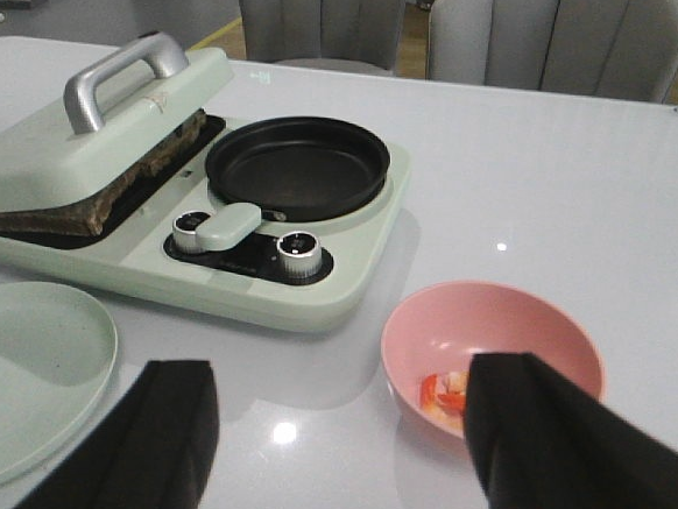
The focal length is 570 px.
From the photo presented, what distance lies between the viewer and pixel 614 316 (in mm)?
467

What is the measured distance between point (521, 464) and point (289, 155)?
1.631 feet

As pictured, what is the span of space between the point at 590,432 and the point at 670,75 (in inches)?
45.58

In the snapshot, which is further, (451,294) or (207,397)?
(451,294)

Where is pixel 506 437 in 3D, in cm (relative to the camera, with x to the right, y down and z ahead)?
(2.5, 2.7, 8.7)

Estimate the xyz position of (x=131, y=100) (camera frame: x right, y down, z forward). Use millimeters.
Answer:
(-168, -124, 459)

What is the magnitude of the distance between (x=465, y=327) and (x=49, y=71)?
0.784 metres

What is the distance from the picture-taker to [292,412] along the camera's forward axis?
39.3cm

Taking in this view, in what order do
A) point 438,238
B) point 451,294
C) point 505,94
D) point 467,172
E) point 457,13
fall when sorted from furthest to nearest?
1. point 457,13
2. point 505,94
3. point 467,172
4. point 438,238
5. point 451,294

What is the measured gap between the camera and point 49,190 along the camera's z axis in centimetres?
39.4

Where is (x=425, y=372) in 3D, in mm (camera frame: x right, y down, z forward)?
(60, 81, 399)

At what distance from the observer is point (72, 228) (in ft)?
1.435

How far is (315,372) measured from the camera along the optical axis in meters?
0.421

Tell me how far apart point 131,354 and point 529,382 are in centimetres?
38.6

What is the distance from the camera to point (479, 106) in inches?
30.66

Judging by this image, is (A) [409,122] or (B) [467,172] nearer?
(B) [467,172]

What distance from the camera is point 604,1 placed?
3.641ft

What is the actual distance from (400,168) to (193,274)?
0.224 meters

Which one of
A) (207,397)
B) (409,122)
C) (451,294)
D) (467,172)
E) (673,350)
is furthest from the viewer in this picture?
(409,122)

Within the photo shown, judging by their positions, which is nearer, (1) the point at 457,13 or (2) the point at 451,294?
(2) the point at 451,294

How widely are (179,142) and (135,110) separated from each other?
11.0cm

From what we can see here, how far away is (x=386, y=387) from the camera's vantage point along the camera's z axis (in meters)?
0.410

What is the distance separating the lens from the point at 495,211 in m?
0.582
